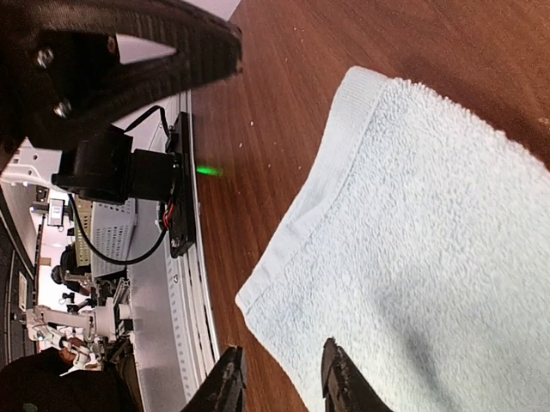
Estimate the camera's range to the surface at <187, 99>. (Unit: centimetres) roughly 40.0 cm
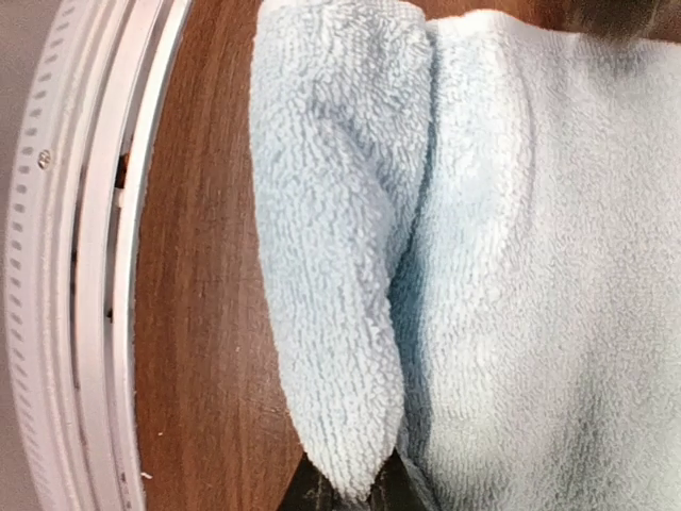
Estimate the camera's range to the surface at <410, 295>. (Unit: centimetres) roughly 8.6 cm
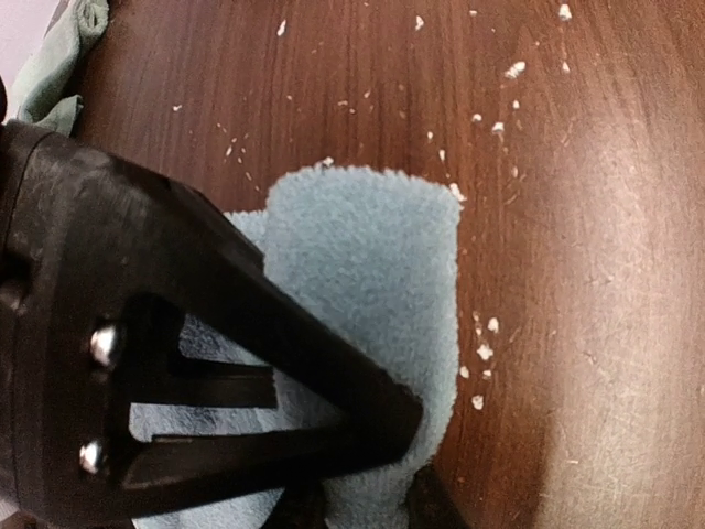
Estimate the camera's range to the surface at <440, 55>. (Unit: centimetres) roughly 11.0 cm
